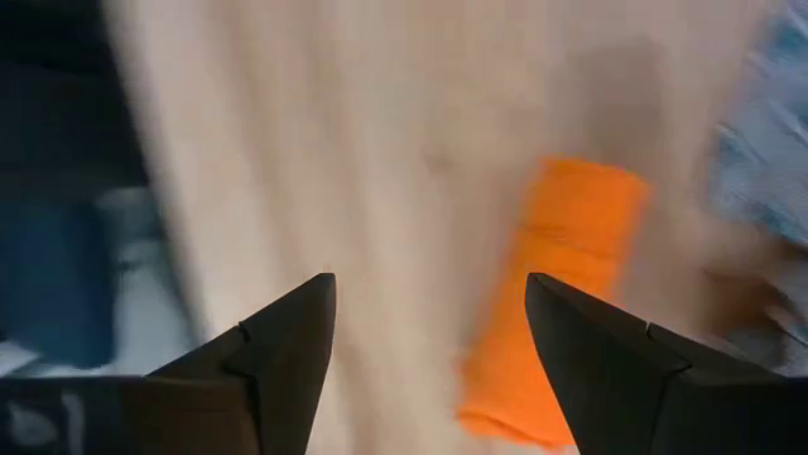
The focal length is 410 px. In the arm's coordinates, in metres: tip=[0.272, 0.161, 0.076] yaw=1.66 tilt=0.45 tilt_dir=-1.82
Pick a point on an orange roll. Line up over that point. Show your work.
Orange roll: pixel (575, 238)
Spot straight below the gripper: (520, 216)
Gap right in the image ≈ 0.029 m
Gap up in the image ≈ 0.001 m
Image right, in the arm's axes = (cos(yaw), sin(yaw)) = (cos(1.66), sin(1.66)) = (-0.089, 0.996)
Image up, in the arm's axes = (-sin(yaw), cos(yaw)) = (-0.996, -0.089)
Move = gap right * image right + gap up * image up = 0.029 * (-0.089, 0.996) + 0.001 * (-0.996, -0.089) = (-0.004, 0.029) m
Target = tip + move = (0.272, 0.161) + (-0.004, 0.029) = (0.268, 0.190) m
Length of the move = sqrt((-0.004)^2 + 0.029^2) = 0.029 m
Lined up before the move (within 0.02 m)? 0.029 >= 0.02, so no
